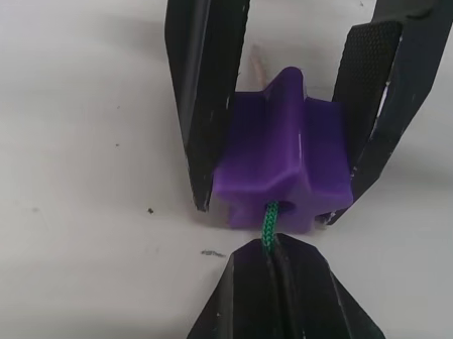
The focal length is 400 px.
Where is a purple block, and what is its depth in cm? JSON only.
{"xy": [285, 156], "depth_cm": 8.3}
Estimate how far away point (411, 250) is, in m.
0.105
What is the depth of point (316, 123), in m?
0.092
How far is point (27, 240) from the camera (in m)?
0.091
